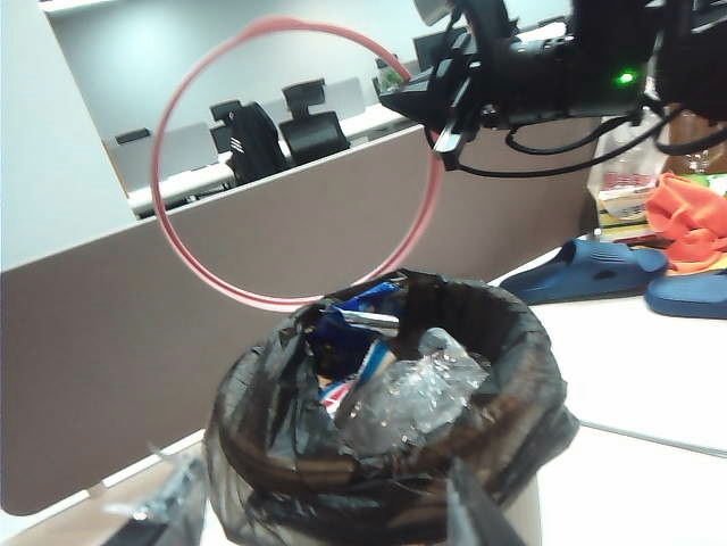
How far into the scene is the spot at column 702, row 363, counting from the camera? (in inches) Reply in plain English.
The distance from the camera to the spot at column 702, row 363 is 26.5 in.
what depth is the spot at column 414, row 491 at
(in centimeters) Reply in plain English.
The camera is separated from the spot at column 414, row 491 by 26.8 cm.
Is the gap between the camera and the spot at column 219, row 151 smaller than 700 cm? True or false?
true
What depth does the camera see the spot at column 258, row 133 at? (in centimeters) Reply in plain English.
From where the picture was taken, the spot at column 258, row 133 is about 288.1 cm away.
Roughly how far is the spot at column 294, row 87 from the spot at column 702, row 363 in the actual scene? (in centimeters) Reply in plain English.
Measured in 3D, the distance from the spot at column 294, row 87 to the spot at column 702, row 363 is 324.0 cm.
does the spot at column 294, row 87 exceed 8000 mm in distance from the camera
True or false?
false
